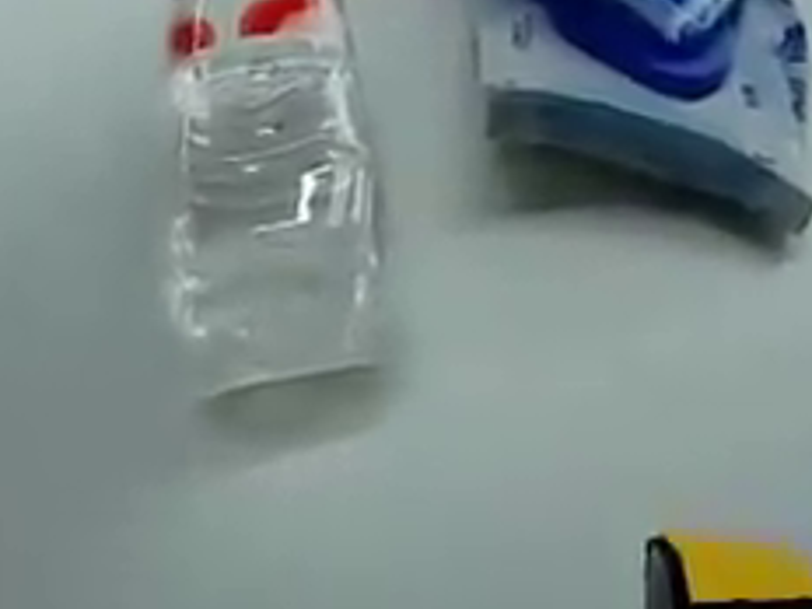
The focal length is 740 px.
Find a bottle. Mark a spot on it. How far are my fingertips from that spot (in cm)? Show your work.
Where the fingertips would meet: at (288, 511), depth ≈ 12.4 cm
Bottle: at (271, 250), depth ≈ 17.6 cm
Forward = object depth - fingertip depth = 17.6 - 12.4 = 5.2 cm
Right of the fingertips ≈ -0.5 cm
Down from the fingertips ≈ -4.5 cm
Total distance = sqrt(forward^2 + right^2 + down^2) = sqrt(5.2^2 + (-0.5)^2 + (-4.5)^2) = 6.9 cm
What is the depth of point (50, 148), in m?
0.251
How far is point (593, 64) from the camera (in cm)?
23.1
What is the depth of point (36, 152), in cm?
25.1
